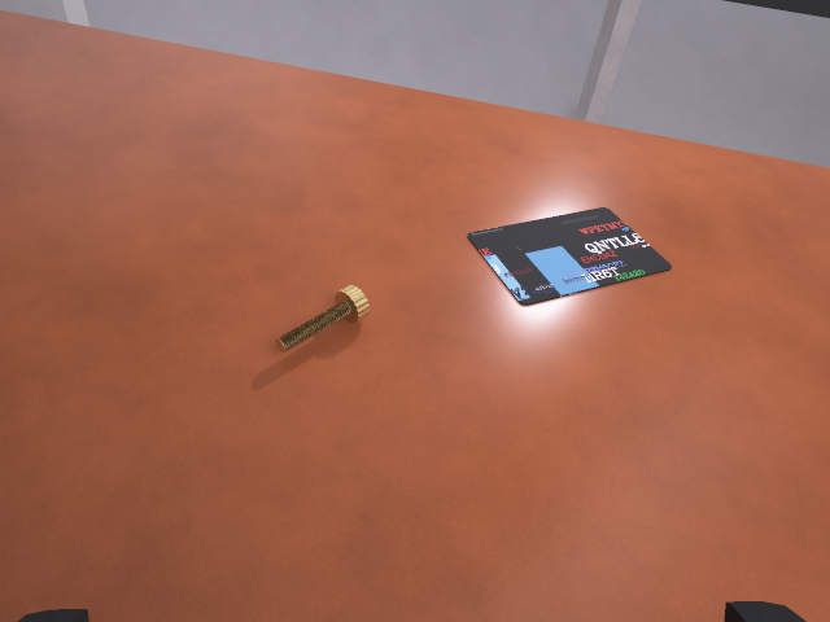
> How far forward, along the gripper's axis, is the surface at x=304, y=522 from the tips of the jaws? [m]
About 0.087 meters
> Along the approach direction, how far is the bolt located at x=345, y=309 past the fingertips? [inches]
About 6.0 inches
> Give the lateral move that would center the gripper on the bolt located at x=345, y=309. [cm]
Left by 2.4 centimeters
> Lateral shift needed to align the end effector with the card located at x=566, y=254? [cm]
Right by 7.6 centimeters
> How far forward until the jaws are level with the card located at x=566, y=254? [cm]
About 20.6 centimeters
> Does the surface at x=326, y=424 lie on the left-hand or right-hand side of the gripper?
Left
